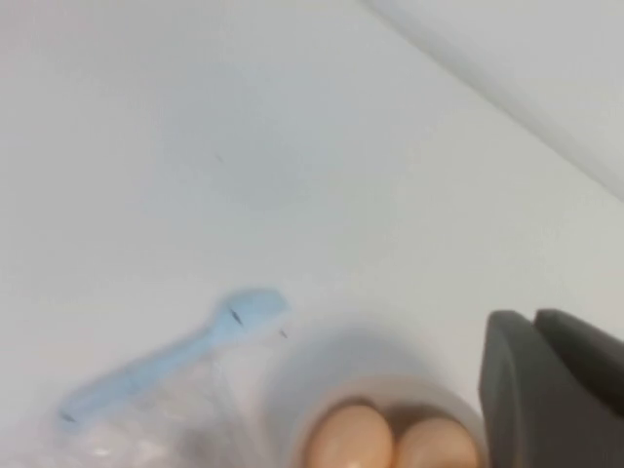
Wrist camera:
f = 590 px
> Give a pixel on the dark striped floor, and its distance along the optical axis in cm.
not found
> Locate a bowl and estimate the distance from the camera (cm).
[312, 414], 34.1 cm
